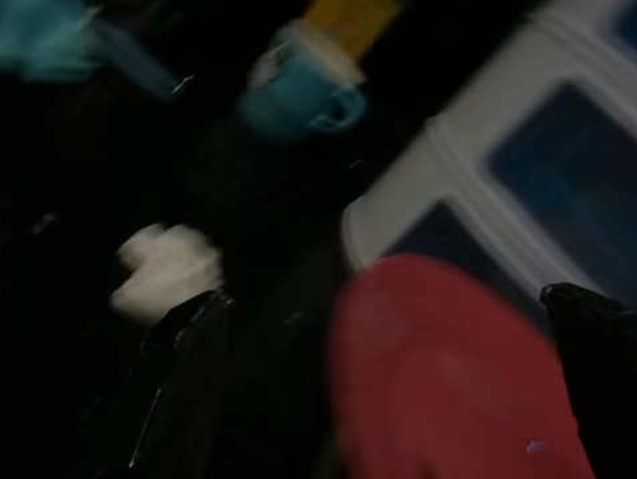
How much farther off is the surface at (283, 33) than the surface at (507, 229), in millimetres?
144
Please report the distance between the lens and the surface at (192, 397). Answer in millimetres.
81
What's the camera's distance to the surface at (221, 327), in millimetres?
98
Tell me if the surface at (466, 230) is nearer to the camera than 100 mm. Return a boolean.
false
